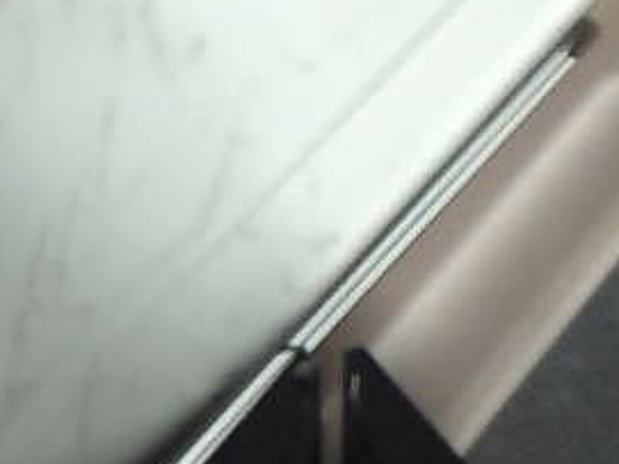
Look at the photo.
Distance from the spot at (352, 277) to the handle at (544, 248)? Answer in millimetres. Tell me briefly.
From the handle at (544, 248) to the spot at (352, 277) it is 31 millimetres.
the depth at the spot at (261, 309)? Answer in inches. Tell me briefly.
Seen from the camera, the spot at (261, 309) lies at a depth of 5 inches.
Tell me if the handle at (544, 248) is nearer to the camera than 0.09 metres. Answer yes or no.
No.
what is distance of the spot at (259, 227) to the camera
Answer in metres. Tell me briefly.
The estimated depth of the spot at (259, 227) from the camera is 0.13 metres.
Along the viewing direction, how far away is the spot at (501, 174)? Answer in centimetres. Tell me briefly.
The spot at (501, 174) appears at a camera distance of 15 centimetres.
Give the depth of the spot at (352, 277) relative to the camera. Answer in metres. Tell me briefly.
The spot at (352, 277) is at a depth of 0.13 metres.
